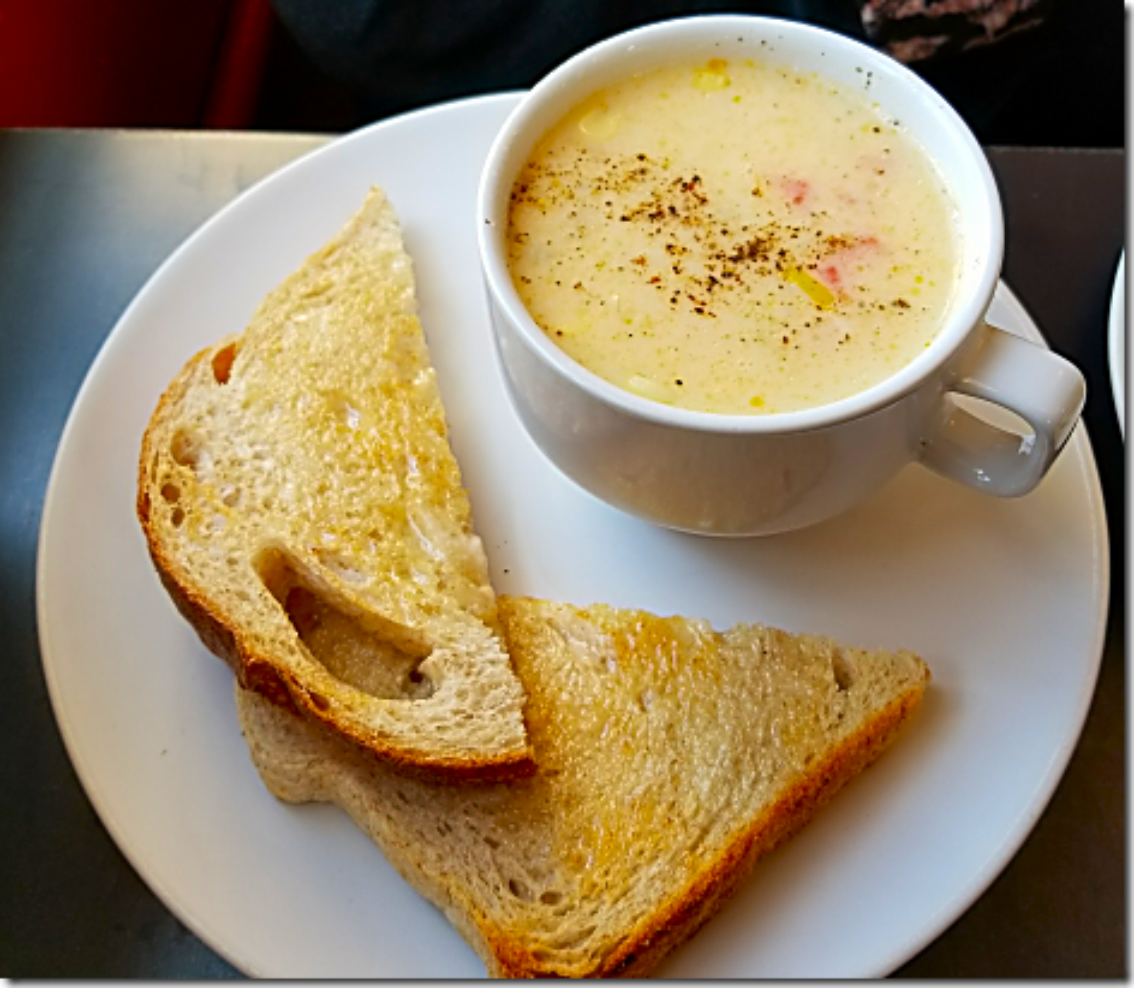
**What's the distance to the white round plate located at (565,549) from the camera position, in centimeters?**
approximately 49.6 cm

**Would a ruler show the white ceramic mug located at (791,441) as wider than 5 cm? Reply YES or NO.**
YES

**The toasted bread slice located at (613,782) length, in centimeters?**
approximately 15.5 cm

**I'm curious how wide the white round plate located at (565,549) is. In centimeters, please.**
approximately 26.2 cm

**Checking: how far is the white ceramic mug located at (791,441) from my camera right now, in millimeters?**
approximately 428 mm

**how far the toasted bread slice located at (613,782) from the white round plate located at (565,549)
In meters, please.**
approximately 0.068 m

